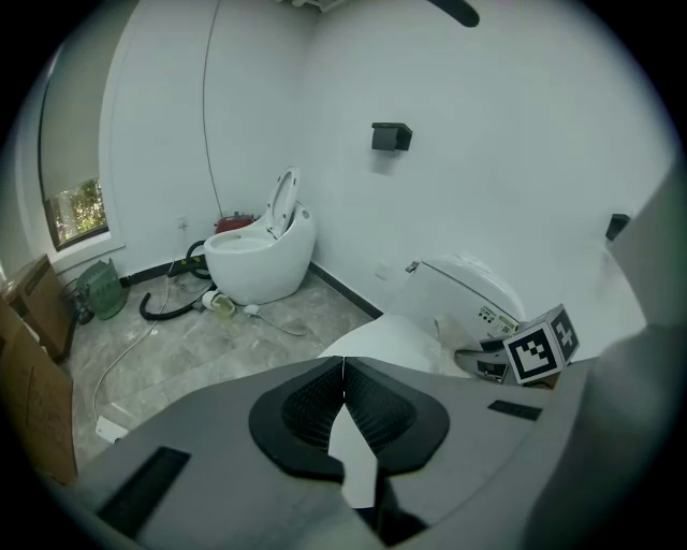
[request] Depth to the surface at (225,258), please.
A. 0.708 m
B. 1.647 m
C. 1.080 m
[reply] A. 0.708 m
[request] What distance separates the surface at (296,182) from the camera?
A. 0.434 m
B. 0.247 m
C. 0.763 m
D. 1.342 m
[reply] C. 0.763 m
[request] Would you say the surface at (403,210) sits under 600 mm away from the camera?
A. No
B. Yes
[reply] A. No
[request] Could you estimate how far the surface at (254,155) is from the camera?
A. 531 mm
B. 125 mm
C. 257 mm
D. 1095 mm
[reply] D. 1095 mm
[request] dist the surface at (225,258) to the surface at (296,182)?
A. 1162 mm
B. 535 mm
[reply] B. 535 mm
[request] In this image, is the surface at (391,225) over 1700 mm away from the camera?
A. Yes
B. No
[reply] B. No
